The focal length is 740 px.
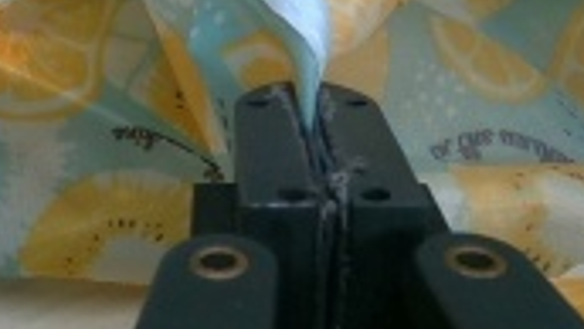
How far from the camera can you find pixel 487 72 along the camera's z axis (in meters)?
0.170

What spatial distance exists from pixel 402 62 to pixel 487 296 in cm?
10.3

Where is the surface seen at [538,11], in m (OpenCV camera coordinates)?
(0.056, -0.035, 0.170)

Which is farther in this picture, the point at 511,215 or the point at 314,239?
the point at 511,215

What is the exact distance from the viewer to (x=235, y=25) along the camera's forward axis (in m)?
0.119

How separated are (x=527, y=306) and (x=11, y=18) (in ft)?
0.430

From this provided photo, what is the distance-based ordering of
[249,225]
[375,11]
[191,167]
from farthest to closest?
[191,167]
[375,11]
[249,225]

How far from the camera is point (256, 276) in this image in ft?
0.230

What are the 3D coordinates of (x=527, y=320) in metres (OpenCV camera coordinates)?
(0.020, 0.013, 0.066)

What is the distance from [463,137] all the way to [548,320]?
106mm

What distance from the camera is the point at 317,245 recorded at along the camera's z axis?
0.270ft

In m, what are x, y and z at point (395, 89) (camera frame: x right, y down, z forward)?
(0.023, -0.017, 0.166)

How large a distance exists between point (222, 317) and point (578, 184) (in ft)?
0.407

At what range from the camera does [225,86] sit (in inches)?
4.85

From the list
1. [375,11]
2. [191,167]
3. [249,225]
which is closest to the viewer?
[249,225]

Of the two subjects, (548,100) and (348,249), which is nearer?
(348,249)

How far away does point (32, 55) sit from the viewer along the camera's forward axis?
0.522 feet

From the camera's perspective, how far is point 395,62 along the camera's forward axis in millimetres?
165

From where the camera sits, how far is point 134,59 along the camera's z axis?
0.162m

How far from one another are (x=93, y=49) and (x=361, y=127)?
8.5 centimetres

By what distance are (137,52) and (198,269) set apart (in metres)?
0.099

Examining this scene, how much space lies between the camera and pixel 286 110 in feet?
0.341

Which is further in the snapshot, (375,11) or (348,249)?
(375,11)
